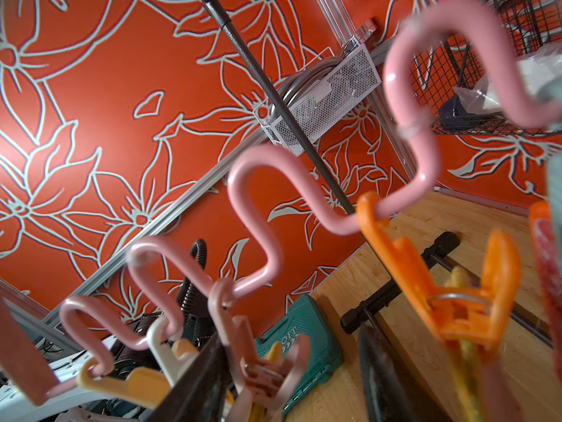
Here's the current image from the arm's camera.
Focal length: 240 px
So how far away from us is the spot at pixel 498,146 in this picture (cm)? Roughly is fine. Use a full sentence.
The estimated depth of the spot at pixel 498,146 from the camera is 44 centimetres.
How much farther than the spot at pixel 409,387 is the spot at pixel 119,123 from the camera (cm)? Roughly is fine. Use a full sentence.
The spot at pixel 119,123 is more remote from the camera than the spot at pixel 409,387 by 50 centimetres.
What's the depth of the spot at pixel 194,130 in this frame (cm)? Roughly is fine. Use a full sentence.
In this image, the depth of the spot at pixel 194,130 is roughly 59 centimetres.
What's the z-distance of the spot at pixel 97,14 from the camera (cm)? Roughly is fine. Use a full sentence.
The spot at pixel 97,14 lies at roughly 50 centimetres from the camera.
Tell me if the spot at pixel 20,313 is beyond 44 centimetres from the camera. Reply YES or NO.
YES
